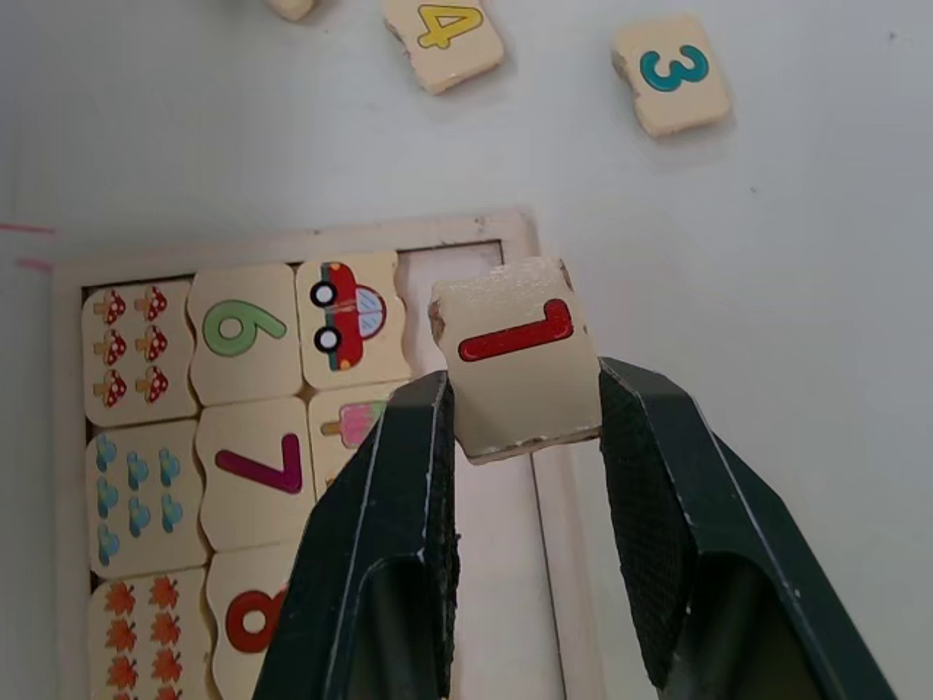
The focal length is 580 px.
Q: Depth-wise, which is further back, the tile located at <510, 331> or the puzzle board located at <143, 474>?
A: The puzzle board is farther.
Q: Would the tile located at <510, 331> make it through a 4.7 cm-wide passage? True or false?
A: true
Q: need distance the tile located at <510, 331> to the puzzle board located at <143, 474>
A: Just about 10.5 cm.
